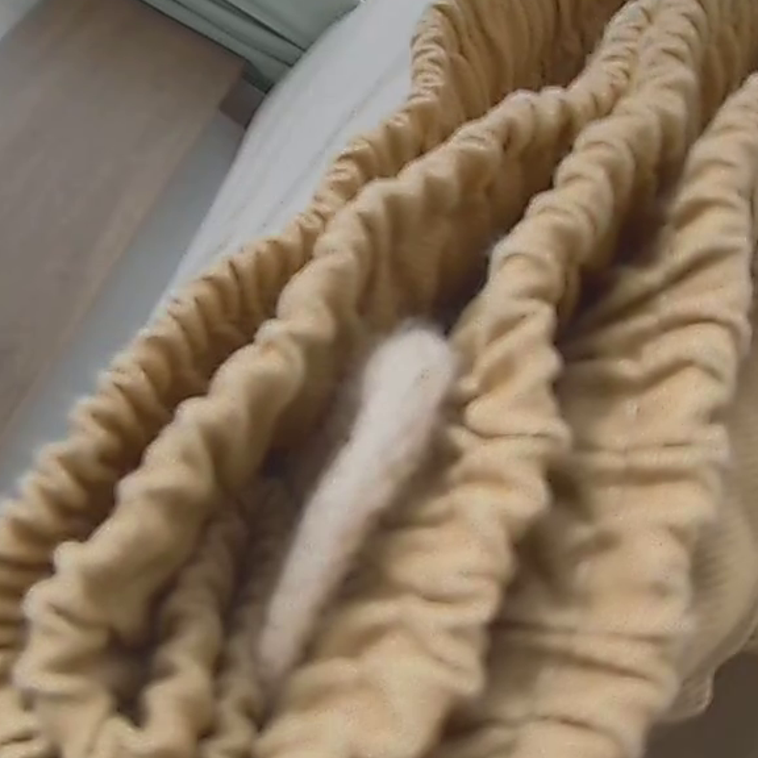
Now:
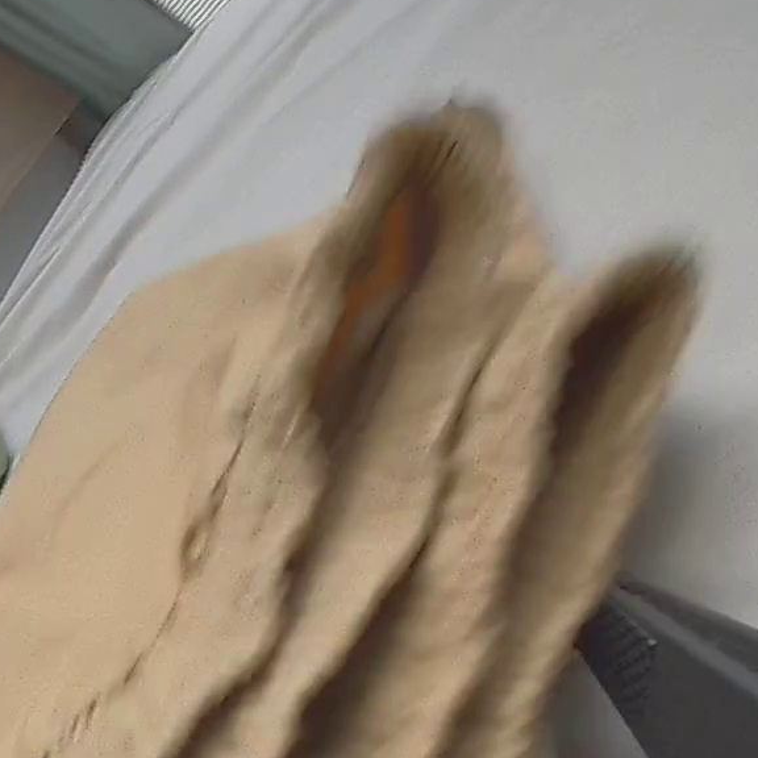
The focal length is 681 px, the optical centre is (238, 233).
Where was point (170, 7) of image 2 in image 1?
out of view
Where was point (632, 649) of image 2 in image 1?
on the gripper
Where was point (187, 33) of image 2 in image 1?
out of view
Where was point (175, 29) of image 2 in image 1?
out of view
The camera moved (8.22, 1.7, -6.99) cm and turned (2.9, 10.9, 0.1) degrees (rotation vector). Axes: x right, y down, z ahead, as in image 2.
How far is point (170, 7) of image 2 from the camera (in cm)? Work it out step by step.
Match in image 1: out of view, so can't triangulate
Depth ≈ 130.3 cm
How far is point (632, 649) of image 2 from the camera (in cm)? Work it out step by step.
Match in image 1: it moves with the camera, so can't triangulate
Depth ≈ 7.0 cm
